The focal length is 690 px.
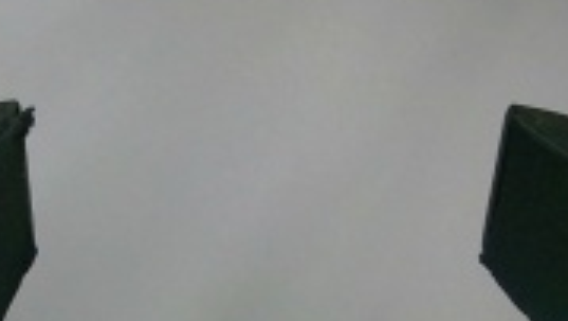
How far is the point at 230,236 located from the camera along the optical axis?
227 mm

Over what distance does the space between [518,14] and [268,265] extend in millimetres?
169

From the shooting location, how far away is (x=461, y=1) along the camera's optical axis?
1.020 ft

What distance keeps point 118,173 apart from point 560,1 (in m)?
0.213

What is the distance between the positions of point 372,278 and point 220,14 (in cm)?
12.7

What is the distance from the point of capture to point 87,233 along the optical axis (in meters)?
0.218

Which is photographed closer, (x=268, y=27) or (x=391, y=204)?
(x=391, y=204)

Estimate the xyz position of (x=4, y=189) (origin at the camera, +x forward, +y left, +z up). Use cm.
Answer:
(9.1, 3.9, -0.4)

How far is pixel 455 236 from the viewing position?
241 mm

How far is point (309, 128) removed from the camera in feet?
0.845

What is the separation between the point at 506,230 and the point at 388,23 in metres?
0.202

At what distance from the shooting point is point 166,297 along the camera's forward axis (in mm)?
211

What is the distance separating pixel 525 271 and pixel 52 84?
197 mm

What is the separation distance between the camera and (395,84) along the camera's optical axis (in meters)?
0.278

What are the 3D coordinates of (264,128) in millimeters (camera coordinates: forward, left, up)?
(254, 8, 12)

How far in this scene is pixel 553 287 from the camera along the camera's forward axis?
0.319ft

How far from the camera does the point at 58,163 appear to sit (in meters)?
0.232

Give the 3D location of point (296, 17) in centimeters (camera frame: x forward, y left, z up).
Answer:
(29.0, -0.4, 5.9)

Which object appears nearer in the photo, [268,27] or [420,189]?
[420,189]

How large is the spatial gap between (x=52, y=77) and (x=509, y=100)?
17.8cm

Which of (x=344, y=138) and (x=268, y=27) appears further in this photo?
(x=268, y=27)
